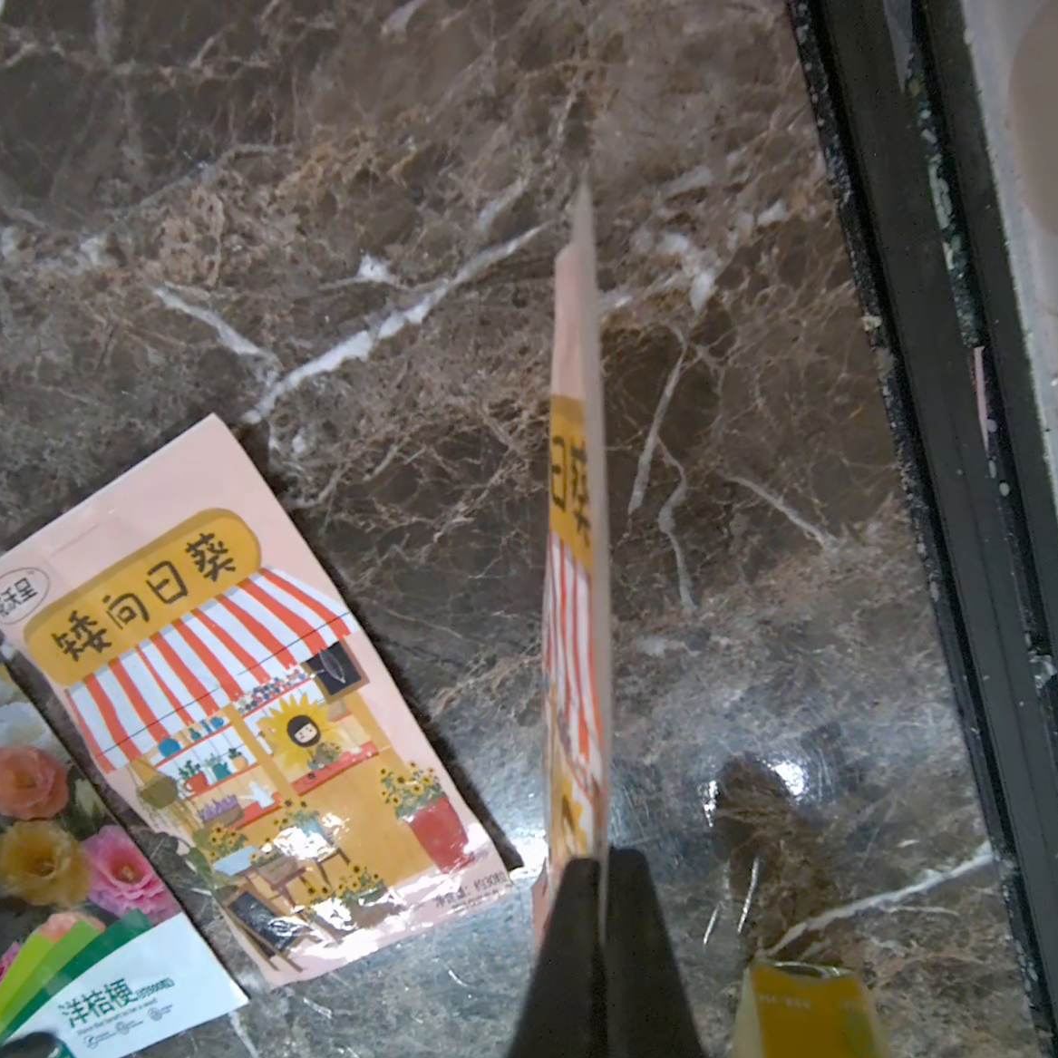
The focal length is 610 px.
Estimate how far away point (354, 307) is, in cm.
17.0
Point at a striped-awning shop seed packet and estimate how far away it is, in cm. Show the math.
Location: (180, 617)
Opposite edges: (92, 496), (393, 940)
Size in the image = √((393 - 92)² + (940 - 496)²) = 536 px
True size ≈ 17.3 cm
Depth = focal length × true size / size in the image = 610 × 17.3 / 536 = 19.7 cm
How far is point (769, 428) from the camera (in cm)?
17.0
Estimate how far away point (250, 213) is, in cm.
16.6
